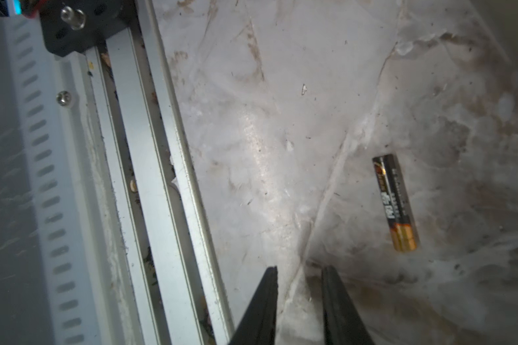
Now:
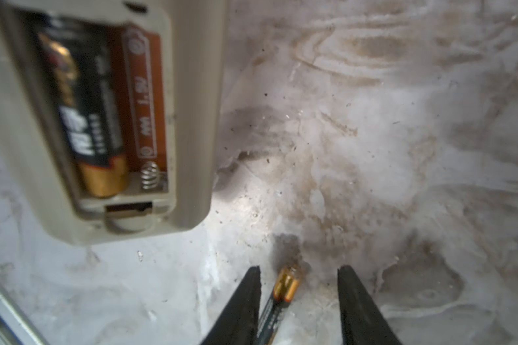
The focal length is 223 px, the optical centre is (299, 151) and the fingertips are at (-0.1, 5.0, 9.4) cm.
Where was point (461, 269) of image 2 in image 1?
out of view
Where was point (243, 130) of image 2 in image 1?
[457, 13]
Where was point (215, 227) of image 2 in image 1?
[388, 91]
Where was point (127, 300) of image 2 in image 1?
[272, 123]
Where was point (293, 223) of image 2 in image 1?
[470, 115]
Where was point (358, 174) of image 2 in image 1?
out of view
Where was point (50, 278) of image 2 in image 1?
[213, 79]
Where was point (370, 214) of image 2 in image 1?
out of view
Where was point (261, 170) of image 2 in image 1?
[459, 55]
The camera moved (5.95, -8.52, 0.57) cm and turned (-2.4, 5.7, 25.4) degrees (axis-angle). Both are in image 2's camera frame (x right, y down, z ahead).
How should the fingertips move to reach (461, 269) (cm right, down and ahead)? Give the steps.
Match in image 1: out of view, so can't triangulate
Depth: about 10.1 cm
Right of the camera: about 7.4 cm
Down from the camera: about 5.0 cm
Offset = (right, down, depth) - fingertips = (7.4, 5.0, 10.1) - (-0.1, 5.0, 9.4) = (7.5, 0.0, 0.7) cm
Between the fingers? no
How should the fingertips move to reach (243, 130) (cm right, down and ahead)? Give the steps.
Match in image 1: (457, 13)
Lens distortion: small
Corrected for the turn = (457, 13) rotated by (2.4, -5.7, -25.4) degrees = (358, -42)
Shift in y = -42 - 130 = -172 px
Pixels from centre = -42 - 151 = -193 px
Depth = (focal length * move down - pixels from centre * move ahead) / shift = (223 * (-8.52) - (-193) * 0.57) / (-172) = (-1899.96 - (-110.01)) / (-172) = -1789.95 / (-172) = 10.4 cm
Right of the camera = (x - centre x) * depth / focal length = (243 - 299) * 10.4 / 223 = -2.6 cm
Down from the camera = (y - centre y) * depth / focal length = (130 - 151) * 10.4 / 223 = -1.0 cm
Offset = (right, down, depth) - fingertips = (-2.6, -1.0, 10.4) - (-0.1, 5.0, 9.4) = (-2.5, -6.0, 1.0) cm
Between the fingers? no
